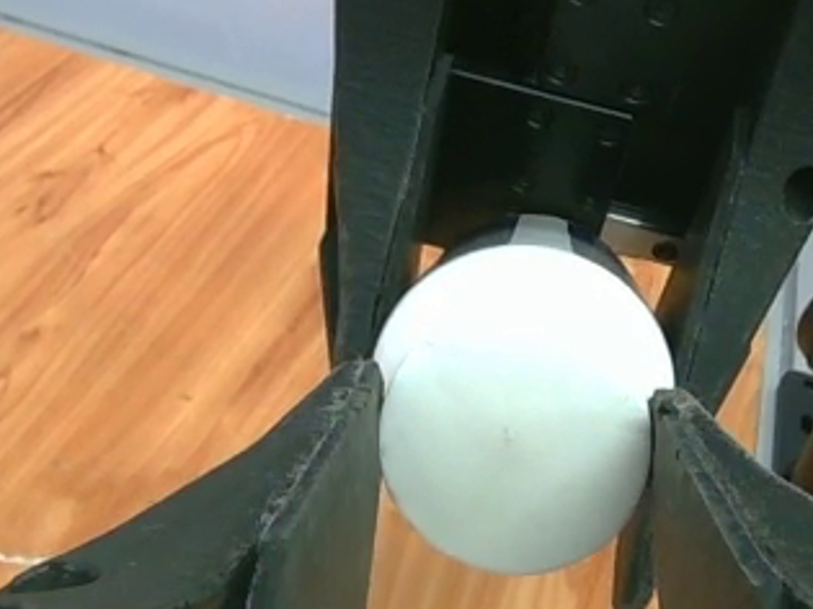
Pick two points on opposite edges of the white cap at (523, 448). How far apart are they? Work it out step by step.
Actual span ≈ 4.8 cm
Opposite edges: (523, 243), (523, 571)
Span in pixels = 571 - 243 = 328 px
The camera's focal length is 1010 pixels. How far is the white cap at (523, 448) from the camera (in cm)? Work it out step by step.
Depth = focal length × actual span / span in pixels = 1010 × 4.8 / 328 = 14.8 cm
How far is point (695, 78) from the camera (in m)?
0.190
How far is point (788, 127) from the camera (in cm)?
17.0
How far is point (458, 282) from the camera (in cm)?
14.8
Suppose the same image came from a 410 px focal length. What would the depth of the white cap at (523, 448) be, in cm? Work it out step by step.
Depth = focal length × actual span / span in pixels = 410 × 4.8 / 328 = 6.0 cm
